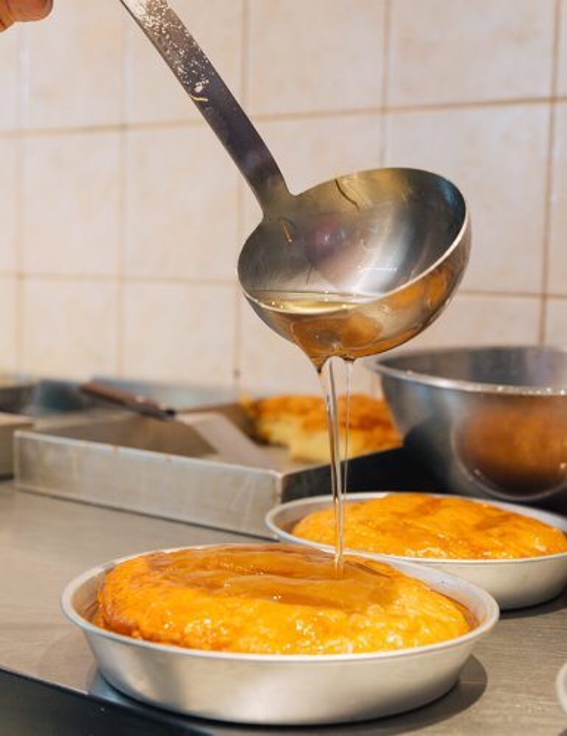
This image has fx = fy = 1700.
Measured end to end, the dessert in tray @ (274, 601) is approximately 185 millimeters.
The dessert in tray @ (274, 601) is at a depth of 844 millimeters.
